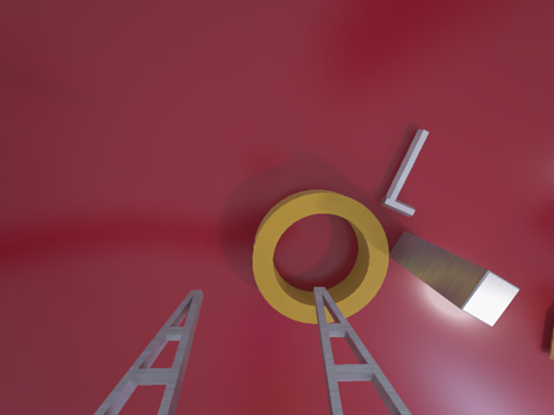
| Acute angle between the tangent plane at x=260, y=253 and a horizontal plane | 0° |
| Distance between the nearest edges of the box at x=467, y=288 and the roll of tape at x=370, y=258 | 1 centimetre |
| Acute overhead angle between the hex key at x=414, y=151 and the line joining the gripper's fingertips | 65° |
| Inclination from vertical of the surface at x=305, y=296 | 0° |
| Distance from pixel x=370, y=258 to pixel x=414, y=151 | 9 centimetres |
